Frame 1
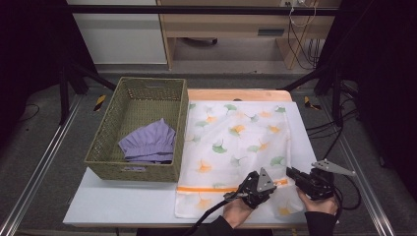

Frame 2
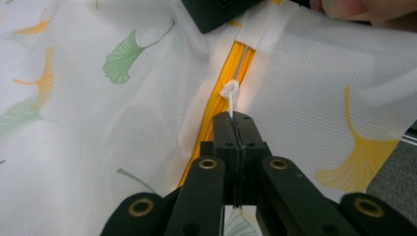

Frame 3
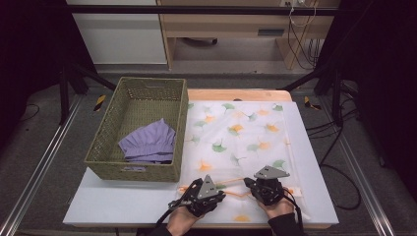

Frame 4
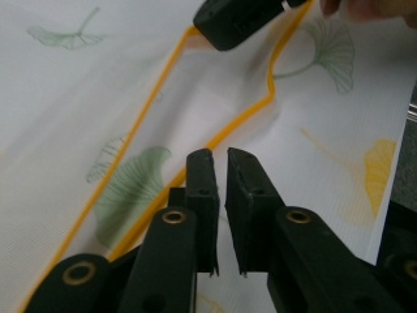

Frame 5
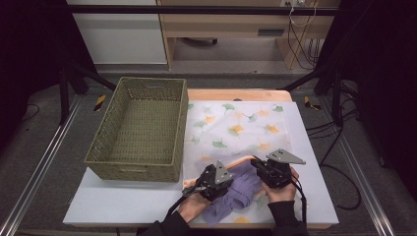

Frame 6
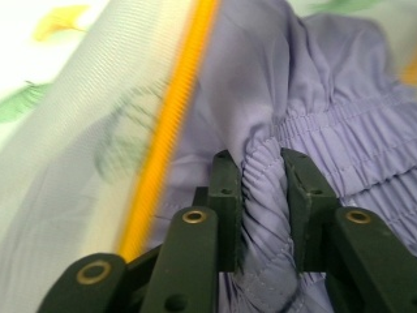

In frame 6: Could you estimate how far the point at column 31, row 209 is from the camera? The depth is 14.2cm.
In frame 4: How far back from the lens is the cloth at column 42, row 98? 15.4cm or so.
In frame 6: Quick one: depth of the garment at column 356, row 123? Somewhere near 12.4cm.
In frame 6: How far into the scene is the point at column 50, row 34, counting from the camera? Around 23.4cm.
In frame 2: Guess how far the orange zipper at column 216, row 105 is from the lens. I'd estimate 12.6cm.
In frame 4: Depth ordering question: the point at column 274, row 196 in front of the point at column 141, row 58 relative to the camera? Yes
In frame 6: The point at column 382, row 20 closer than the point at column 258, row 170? No
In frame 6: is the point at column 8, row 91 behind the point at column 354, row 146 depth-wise Yes
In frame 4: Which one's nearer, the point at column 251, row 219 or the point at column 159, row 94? It's the point at column 251, row 219.
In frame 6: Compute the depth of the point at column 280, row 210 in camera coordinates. 8.7cm.
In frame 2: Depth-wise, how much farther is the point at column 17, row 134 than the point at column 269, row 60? The point at column 17, row 134 is farther by 3.3cm.
